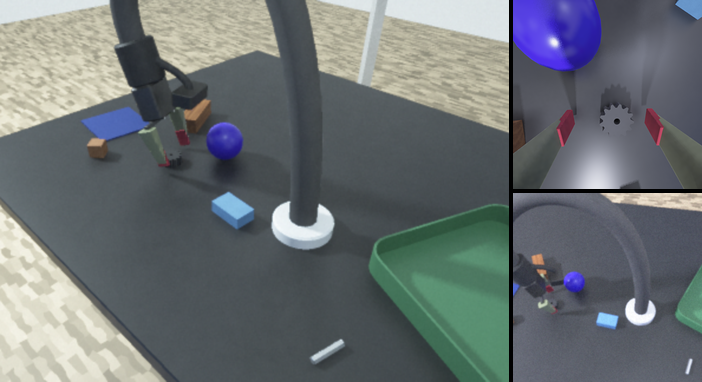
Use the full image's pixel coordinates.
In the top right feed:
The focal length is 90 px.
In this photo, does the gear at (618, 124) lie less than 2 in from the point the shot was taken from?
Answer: no
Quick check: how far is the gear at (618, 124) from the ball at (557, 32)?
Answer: approx. 3.7 in
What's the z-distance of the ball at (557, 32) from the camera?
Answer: approx. 2.0 in
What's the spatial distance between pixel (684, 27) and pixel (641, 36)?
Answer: approx. 2.2 in
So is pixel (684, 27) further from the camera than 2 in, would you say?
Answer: yes
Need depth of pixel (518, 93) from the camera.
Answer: approx. 4.3 in
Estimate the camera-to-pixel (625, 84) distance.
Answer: approx. 4.6 in
